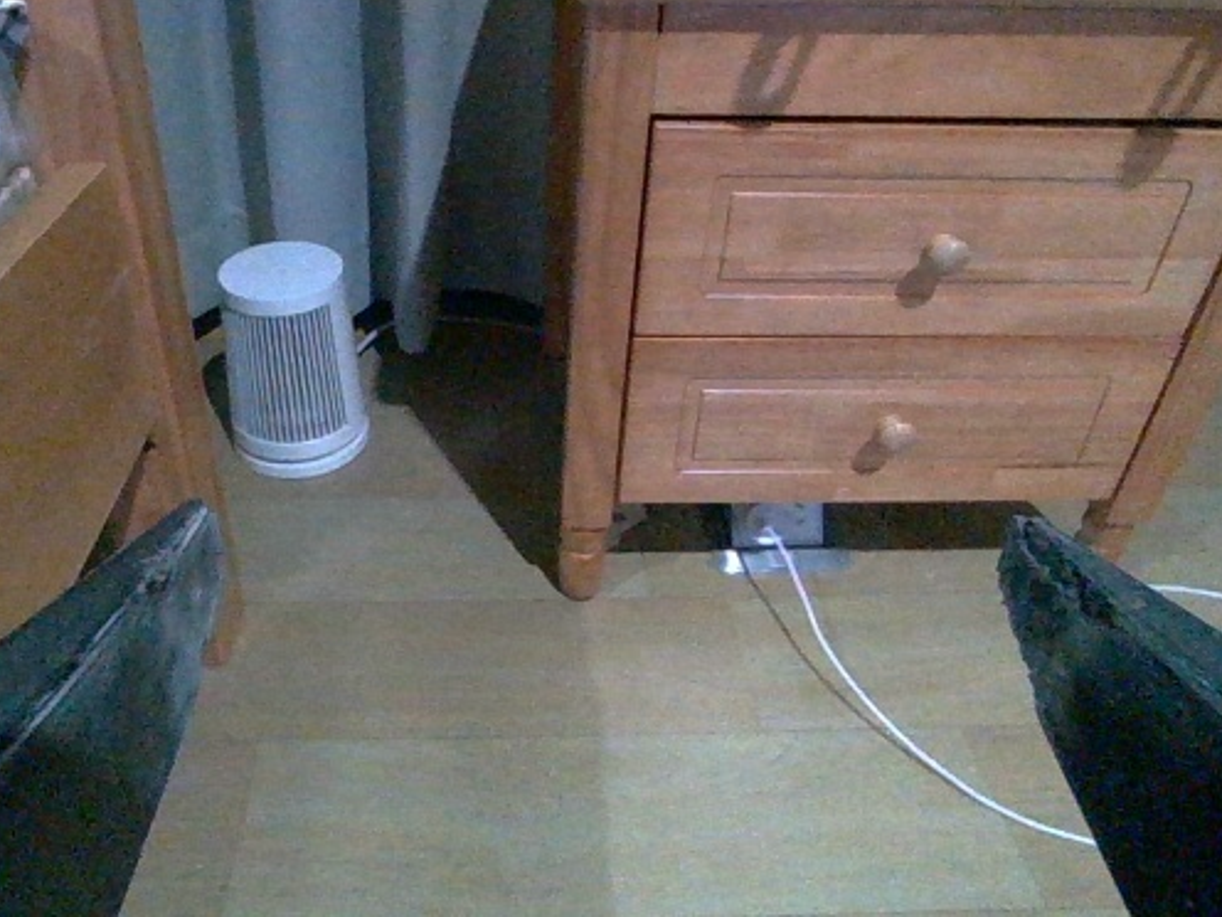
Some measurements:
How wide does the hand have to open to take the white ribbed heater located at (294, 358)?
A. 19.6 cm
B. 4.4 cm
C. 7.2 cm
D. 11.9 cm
D.

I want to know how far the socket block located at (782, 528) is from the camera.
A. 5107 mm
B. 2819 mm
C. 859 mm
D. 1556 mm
C.

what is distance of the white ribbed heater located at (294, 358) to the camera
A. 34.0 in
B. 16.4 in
A.

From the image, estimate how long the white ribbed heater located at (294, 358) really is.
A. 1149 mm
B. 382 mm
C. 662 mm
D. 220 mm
D.

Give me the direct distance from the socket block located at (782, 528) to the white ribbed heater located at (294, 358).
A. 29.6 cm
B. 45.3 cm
B.

